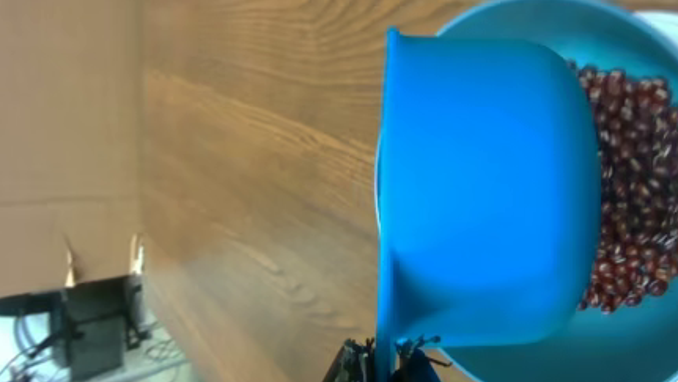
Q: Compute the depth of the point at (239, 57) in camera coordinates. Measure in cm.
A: 58.9 centimetres.
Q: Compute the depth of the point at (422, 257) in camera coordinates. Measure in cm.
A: 9.0 centimetres.
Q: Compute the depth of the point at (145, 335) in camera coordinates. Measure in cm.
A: 372.4 centimetres.
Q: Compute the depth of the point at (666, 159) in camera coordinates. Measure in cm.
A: 19.6 centimetres.
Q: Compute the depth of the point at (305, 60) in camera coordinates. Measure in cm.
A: 48.5 centimetres.
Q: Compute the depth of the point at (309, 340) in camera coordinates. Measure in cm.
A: 52.7 centimetres.
